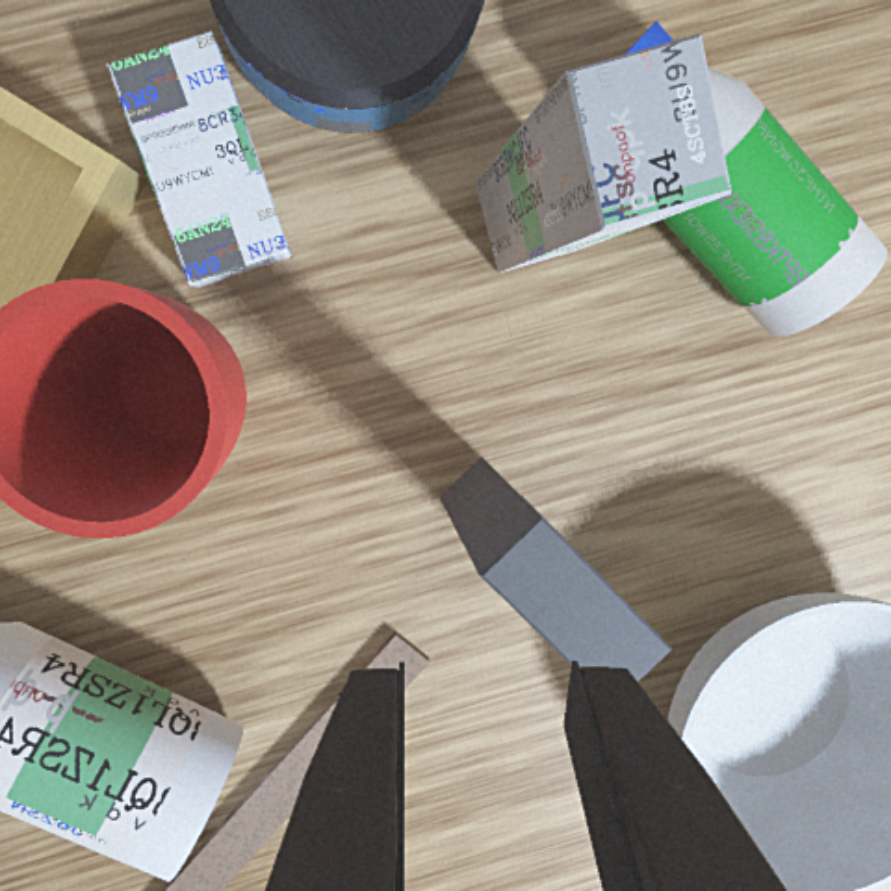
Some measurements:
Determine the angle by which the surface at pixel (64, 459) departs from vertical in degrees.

Around 4°.

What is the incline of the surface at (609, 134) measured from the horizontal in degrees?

Around 0°.

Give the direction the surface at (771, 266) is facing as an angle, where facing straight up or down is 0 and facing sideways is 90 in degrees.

Around 44°.

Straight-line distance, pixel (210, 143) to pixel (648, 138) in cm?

Around 14 cm.

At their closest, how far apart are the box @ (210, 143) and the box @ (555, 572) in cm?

Around 10 cm.

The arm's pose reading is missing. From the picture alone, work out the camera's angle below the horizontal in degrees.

Around 78°.

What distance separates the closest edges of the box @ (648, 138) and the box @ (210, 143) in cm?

Around 7 cm.

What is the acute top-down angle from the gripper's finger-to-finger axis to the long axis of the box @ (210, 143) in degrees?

Around 72°.

